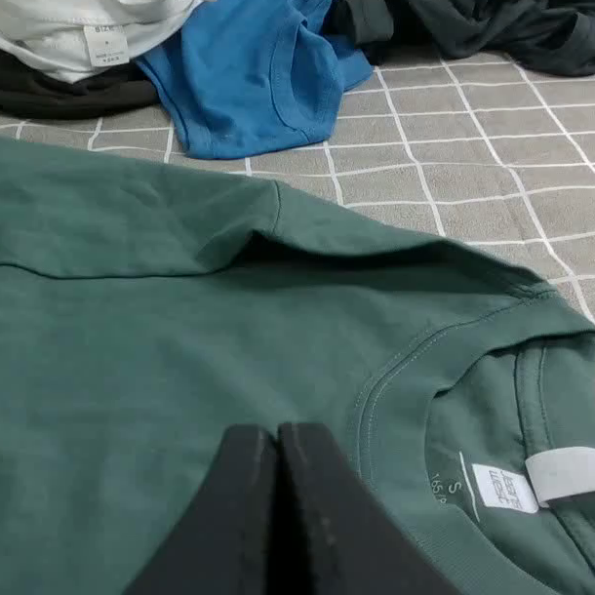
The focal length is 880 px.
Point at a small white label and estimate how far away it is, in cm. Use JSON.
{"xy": [504, 489], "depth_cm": 30.4}
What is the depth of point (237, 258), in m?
0.428
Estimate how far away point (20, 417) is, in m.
0.348
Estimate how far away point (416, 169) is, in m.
0.504
